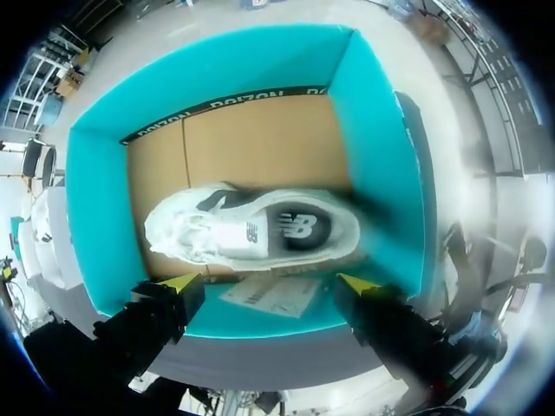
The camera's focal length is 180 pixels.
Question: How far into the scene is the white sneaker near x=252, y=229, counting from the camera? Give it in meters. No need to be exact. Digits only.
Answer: 0.19

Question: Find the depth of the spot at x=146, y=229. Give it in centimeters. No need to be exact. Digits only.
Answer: 23

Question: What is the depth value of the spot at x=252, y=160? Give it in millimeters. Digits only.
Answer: 267

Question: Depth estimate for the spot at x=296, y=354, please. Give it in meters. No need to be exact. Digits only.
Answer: 0.30

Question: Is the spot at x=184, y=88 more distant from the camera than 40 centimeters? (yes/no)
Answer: No.

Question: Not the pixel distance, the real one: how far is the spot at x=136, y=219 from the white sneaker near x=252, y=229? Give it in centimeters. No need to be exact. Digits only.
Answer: 25

